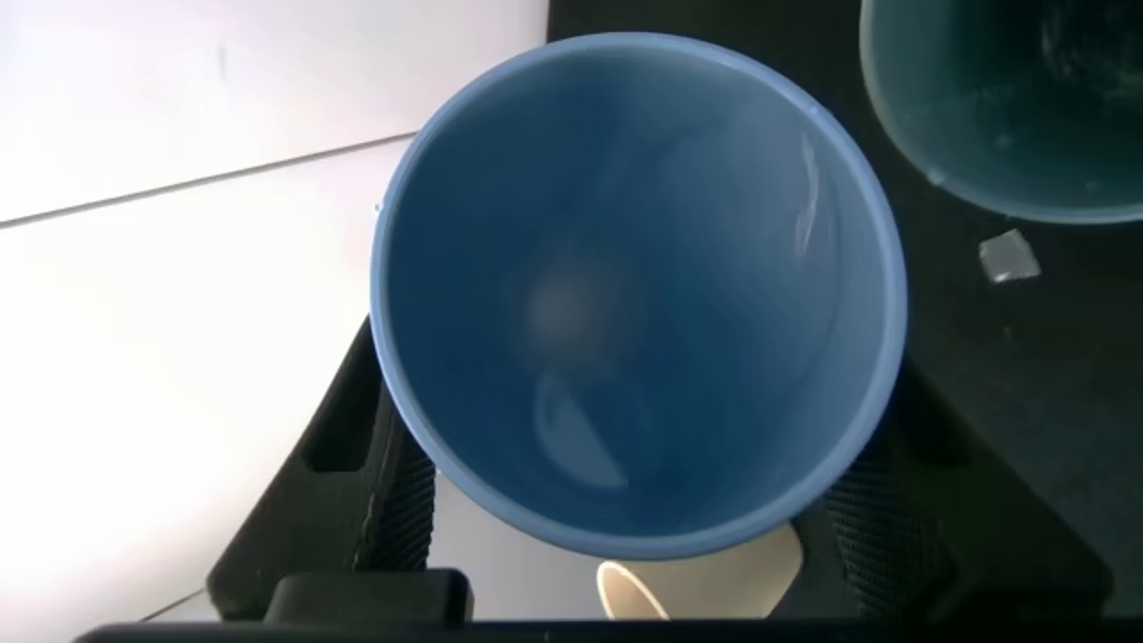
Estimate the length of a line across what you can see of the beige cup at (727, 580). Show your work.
Physical size ≈ 11.8 cm
Edges: (602, 606), (800, 565)
Size in pixels = sqrt((800 - 602)^2 + (606 - 565)^2) = 202 px
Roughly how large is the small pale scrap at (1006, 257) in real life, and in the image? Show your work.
Physical size ≈ 1.5 cm
Edges: (998, 237), (1016, 279)
Size in pixels = sqrt((1016 - 998)^2 + (279 - 237)^2) = 46 px
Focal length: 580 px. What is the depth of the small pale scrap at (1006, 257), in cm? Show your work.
Distance = focal length * physical size / size in pixels = 580 * 1.5 / 46 = 18.9 cm
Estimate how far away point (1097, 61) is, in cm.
15.8
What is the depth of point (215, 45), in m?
0.325
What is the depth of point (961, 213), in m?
0.199
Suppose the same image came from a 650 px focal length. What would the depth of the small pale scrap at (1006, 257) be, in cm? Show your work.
Distance = focal length * physical size / size in pixels = 650 * 1.5 / 46 = 21.2 cm
